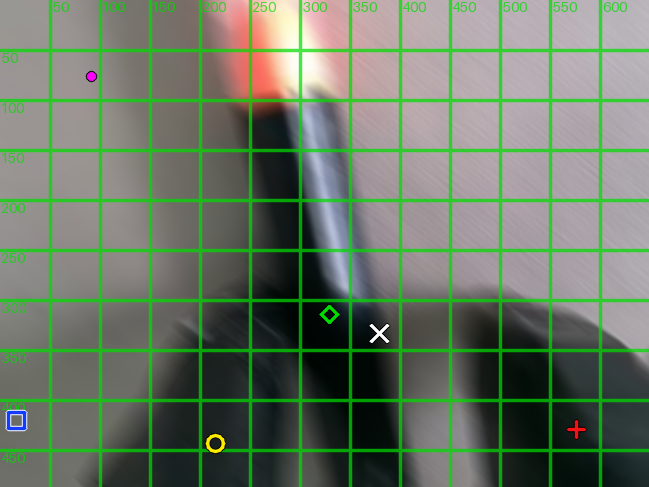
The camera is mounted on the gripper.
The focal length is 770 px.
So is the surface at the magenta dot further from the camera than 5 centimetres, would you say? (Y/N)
Y
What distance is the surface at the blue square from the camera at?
Close to 9.7 centimetres.
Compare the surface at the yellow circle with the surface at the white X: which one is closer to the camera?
The surface at the yellow circle is nearer the lens.
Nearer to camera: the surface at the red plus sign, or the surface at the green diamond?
The surface at the red plus sign, it seems.
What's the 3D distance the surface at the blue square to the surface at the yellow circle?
It comes to 4.5 centimetres.
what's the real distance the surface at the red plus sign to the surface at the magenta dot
It comes to 6.8 centimetres.
